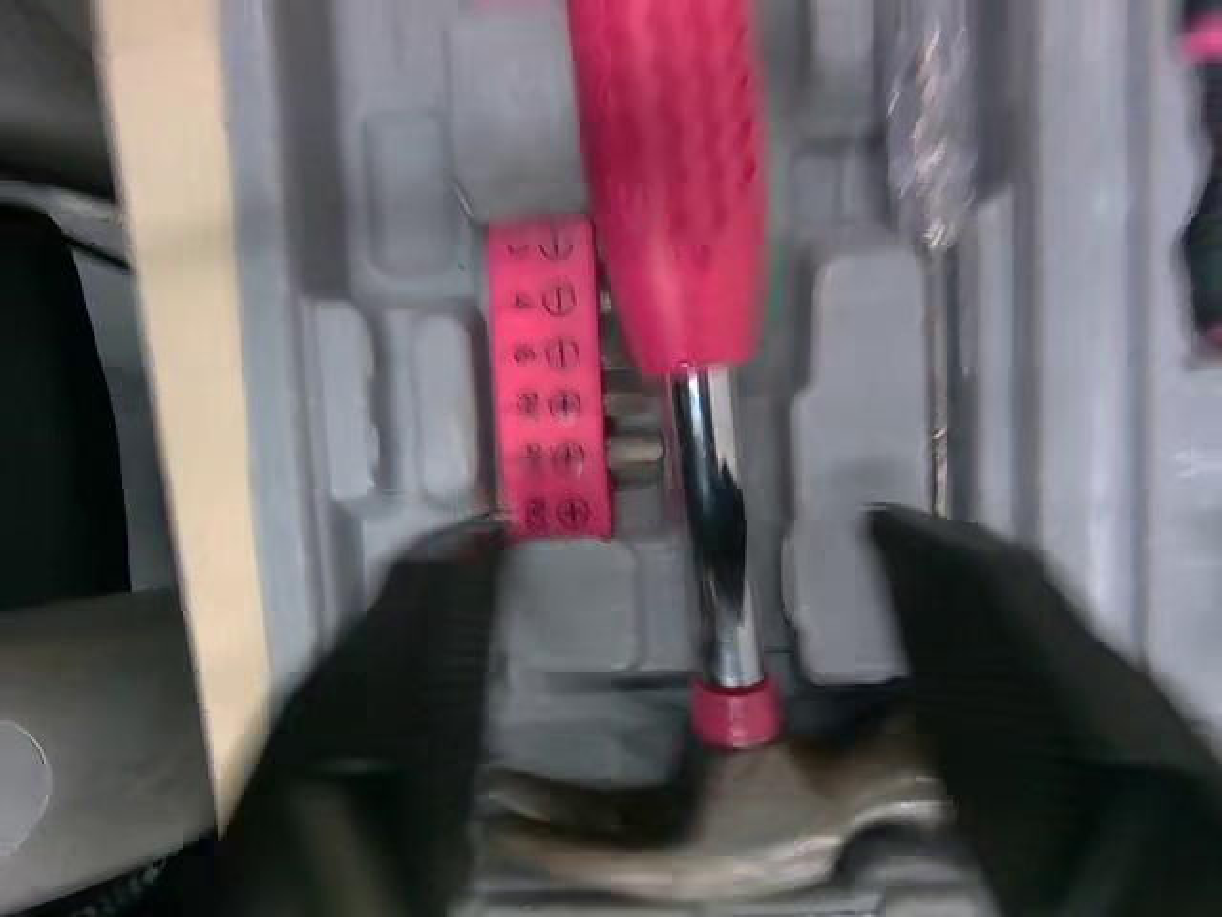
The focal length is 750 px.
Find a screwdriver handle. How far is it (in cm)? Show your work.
Location: (669, 71)
Edges: (591, 190), (764, 171)
Apparent size = sqrt((764 - 591)^2 + (190 - 171)^2) = 174 px
Physical size: about 2.3 cm
Depth = focal length * physical size / apparent size = 750 * 2.3 / 174 = 9.9 cm
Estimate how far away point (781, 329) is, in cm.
11.6
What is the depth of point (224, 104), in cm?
13.0
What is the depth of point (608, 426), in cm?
11.5
